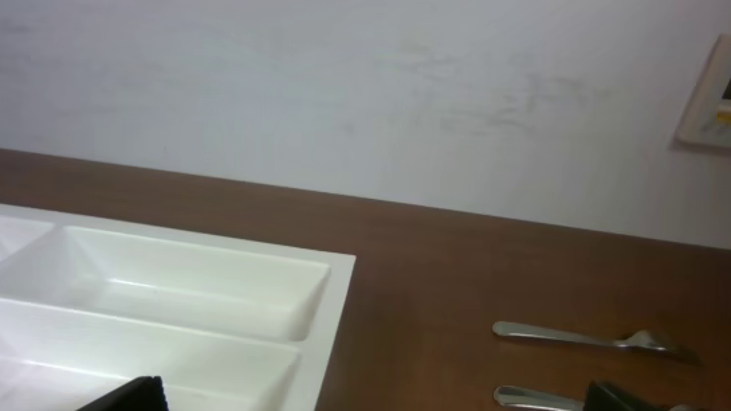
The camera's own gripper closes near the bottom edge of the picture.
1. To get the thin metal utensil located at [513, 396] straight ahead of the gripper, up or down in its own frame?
The gripper should go down.
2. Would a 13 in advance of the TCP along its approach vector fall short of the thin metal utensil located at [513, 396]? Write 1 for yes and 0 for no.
0
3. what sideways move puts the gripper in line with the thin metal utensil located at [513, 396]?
Probably 0.107 m to the right.
